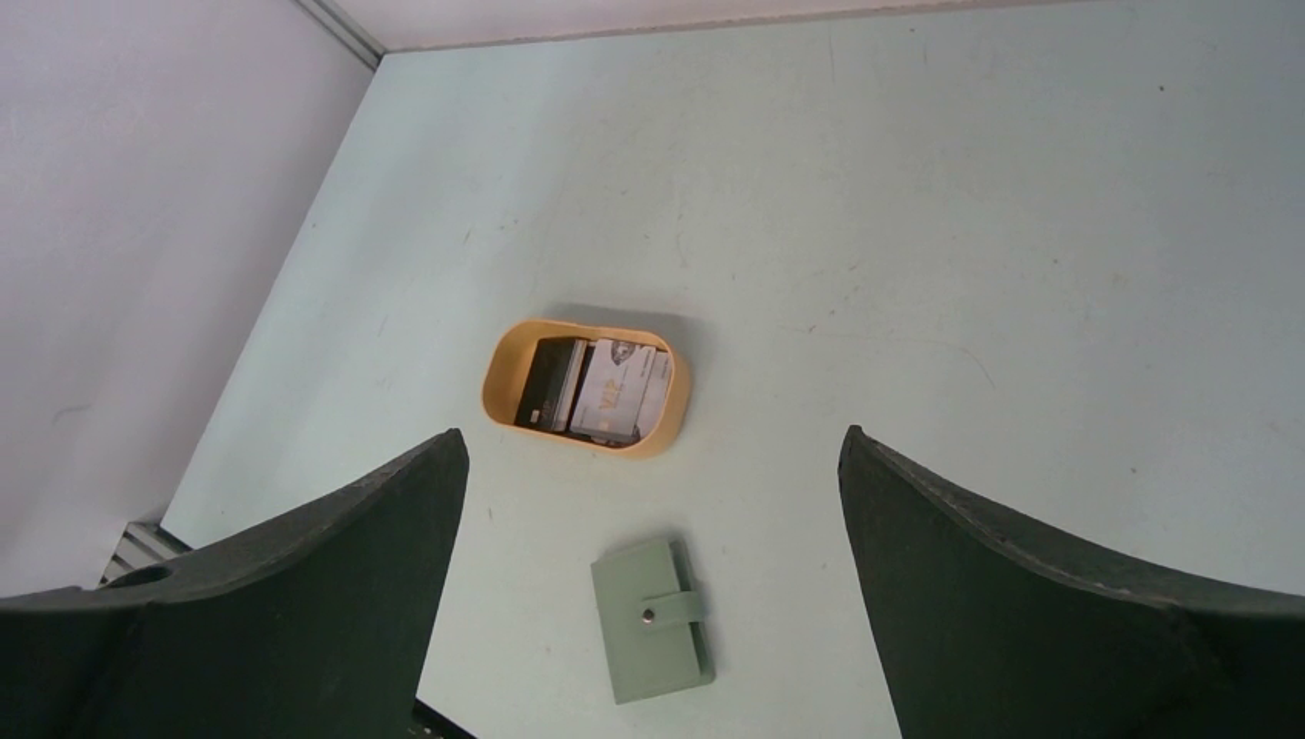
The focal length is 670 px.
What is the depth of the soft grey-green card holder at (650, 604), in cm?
46.6
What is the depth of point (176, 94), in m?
0.80
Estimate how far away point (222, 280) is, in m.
0.89
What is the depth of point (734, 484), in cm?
51.4
